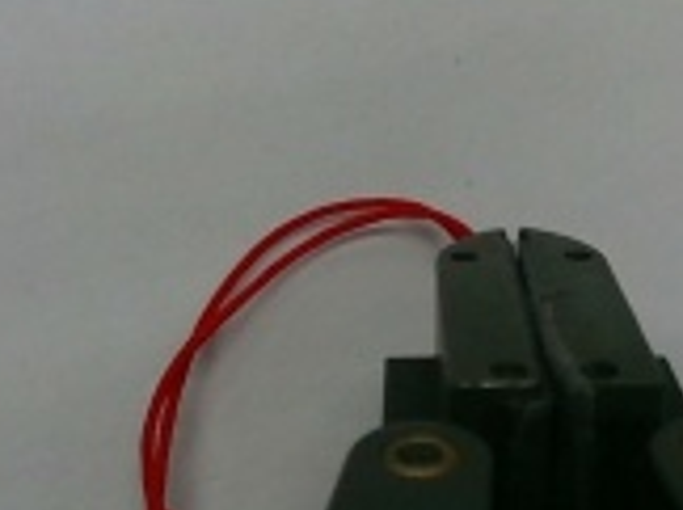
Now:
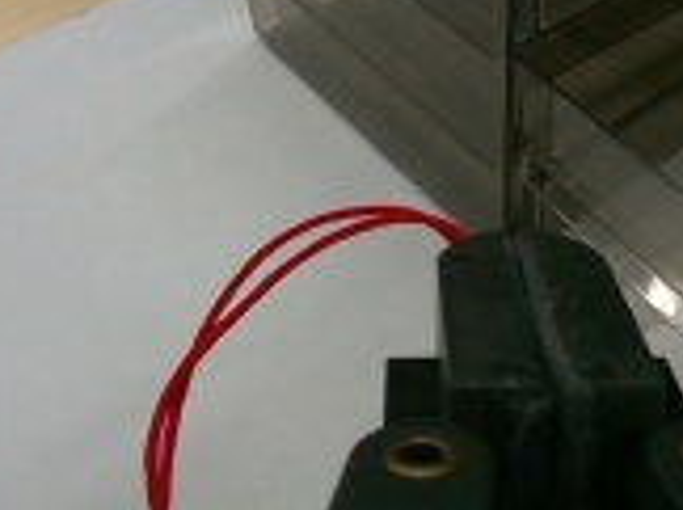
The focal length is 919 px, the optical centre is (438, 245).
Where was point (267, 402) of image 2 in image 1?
out of view
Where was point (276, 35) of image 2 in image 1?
out of view
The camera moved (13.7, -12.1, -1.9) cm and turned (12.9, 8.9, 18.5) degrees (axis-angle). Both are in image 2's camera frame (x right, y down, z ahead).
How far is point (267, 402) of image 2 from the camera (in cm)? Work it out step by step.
Same point in image 1: out of view, so can't triangulate
Depth ≈ 23.1 cm
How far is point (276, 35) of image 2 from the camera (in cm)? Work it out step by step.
Same point in image 1: out of view, so can't triangulate
Depth ≈ 30.1 cm
